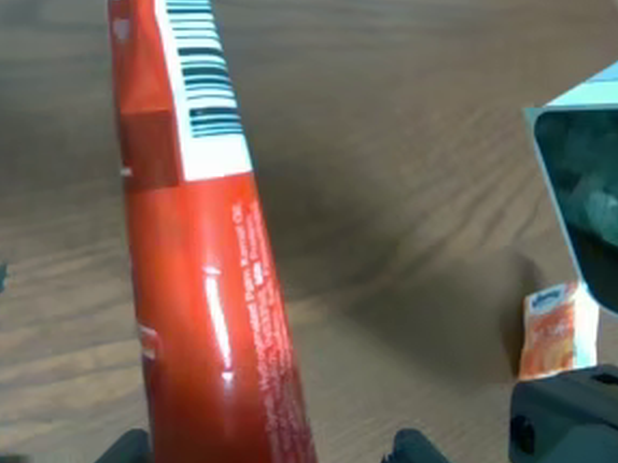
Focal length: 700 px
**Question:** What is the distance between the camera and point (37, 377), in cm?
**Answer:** 35.7 centimeters

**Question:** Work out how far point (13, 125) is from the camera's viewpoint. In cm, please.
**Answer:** 39.8 centimeters

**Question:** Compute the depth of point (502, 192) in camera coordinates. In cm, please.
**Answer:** 60.3 centimeters

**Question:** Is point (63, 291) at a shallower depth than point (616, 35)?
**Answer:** yes

